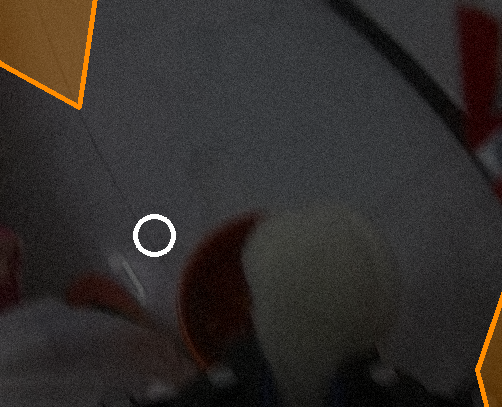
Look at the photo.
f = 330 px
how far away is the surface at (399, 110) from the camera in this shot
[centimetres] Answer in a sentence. From where the picture was taken, the surface at (399, 110) is about 78.9 centimeters away.
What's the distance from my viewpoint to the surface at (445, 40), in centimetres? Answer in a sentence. The picture puts the surface at (445, 40) at a depth of 66.1 centimeters.
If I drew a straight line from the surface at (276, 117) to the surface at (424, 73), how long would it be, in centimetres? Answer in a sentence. The actual distance between the surface at (276, 117) and the surface at (424, 73) is close to 43.5 centimeters.
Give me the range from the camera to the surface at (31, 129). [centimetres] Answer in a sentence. Measured from the camera, the surface at (31, 129) is 69.1 centimeters away.
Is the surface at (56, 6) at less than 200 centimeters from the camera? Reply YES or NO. YES
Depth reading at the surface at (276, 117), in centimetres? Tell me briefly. The camera depth at the surface at (276, 117) is 74.1 centimeters.
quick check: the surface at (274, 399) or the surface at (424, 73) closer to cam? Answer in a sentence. Of the surface at (274, 399) and the surface at (424, 73), the camera is closer to the surface at (274, 399).
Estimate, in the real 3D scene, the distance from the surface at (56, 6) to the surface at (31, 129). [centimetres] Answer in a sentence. Going straight from the surface at (56, 6) to the surface at (31, 129) covers 52.4 centimeters.
